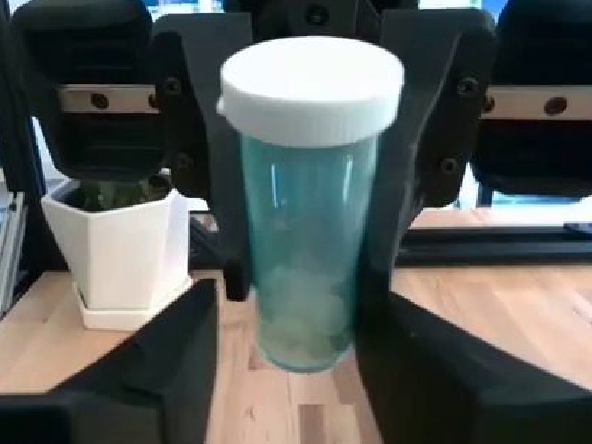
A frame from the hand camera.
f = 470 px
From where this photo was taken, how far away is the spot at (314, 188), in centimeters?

8.2 cm.

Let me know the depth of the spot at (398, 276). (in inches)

22.7 in.

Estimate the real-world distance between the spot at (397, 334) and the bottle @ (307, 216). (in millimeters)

25 mm.

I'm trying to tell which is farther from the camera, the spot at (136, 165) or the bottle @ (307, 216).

The spot at (136, 165).

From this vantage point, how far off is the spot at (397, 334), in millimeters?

82 mm.

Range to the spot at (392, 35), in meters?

0.136 m.

